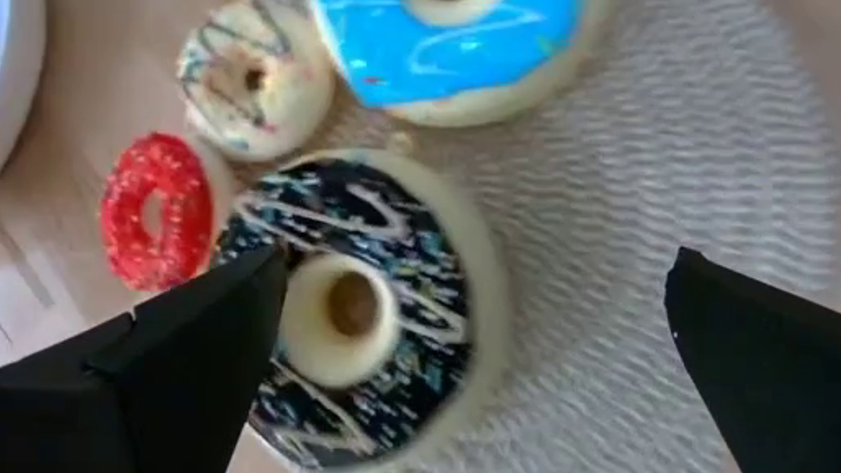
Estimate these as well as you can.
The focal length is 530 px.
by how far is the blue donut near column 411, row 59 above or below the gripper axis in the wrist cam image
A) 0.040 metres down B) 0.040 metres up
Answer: B
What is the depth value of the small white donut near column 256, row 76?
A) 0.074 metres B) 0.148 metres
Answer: B
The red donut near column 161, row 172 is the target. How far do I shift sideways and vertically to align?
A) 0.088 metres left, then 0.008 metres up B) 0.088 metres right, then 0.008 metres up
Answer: A
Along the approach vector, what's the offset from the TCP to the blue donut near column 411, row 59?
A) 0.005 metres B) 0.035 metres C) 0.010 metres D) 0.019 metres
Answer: B
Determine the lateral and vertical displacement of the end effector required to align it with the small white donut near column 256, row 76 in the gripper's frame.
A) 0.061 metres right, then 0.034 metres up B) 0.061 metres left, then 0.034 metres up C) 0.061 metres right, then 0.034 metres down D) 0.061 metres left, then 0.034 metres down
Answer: B
